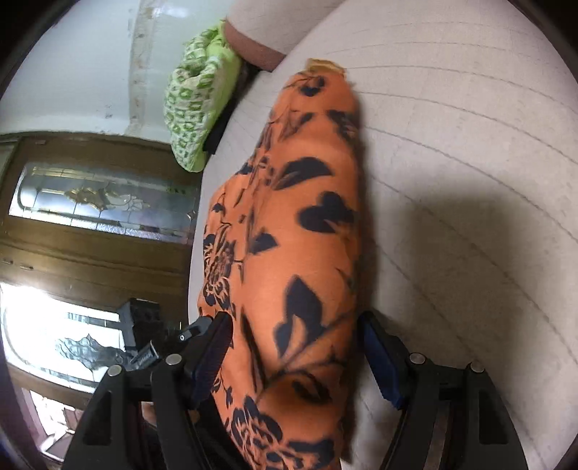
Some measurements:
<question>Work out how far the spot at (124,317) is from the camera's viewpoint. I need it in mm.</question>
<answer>164 mm.</answer>
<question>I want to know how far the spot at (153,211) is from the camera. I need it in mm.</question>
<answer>989 mm.</answer>
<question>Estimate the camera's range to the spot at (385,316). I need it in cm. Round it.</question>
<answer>11 cm.</answer>
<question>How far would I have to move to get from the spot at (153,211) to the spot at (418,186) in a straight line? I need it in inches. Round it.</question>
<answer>47 in.</answer>
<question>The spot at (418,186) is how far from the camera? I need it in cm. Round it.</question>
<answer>10 cm.</answer>
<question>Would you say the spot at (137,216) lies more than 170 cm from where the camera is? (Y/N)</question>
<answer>N.</answer>
